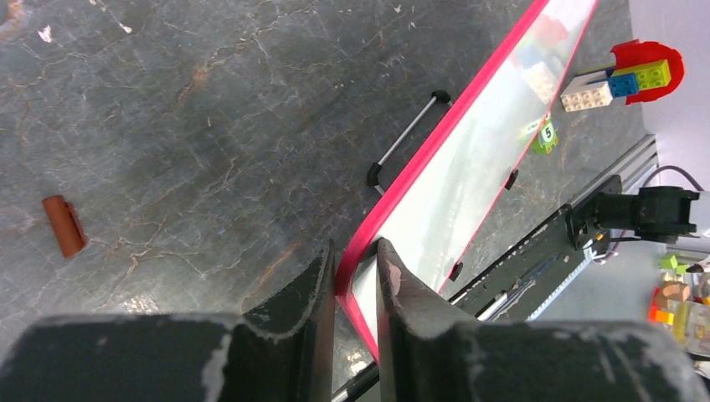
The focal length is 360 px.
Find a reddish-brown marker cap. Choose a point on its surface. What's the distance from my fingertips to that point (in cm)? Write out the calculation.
Where the fingertips would meet: at (355, 247), depth ≈ 14.9 cm
Reddish-brown marker cap: at (65, 224), depth ≈ 24.7 cm
Ahead = object depth - fingertip depth = 24.7 - 14.9 = 9.8 cm
Right of the fingertips ≈ -20.1 cm
Down from the fingertips ≈ -0.3 cm
Straight-line distance = √(ahead² + right² + down²) = √(9.8² + (-20.1)² + (-0.3)²) = 22.4 cm
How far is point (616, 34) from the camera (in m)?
0.688
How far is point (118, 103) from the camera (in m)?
0.265
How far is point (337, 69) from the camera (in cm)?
36.2
